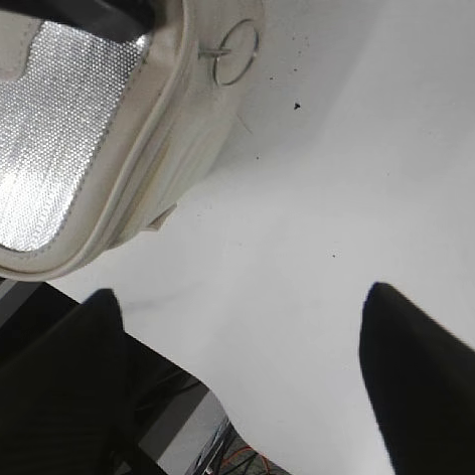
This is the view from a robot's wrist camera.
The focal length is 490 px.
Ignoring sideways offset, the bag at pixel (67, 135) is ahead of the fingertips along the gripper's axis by 0.07 metres.
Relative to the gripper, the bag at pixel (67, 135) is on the left.
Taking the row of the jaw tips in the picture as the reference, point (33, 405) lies below it.
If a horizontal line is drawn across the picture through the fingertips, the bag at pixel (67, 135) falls above it.
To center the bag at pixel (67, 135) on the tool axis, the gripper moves 0.06 metres to the left and 0.03 metres up.
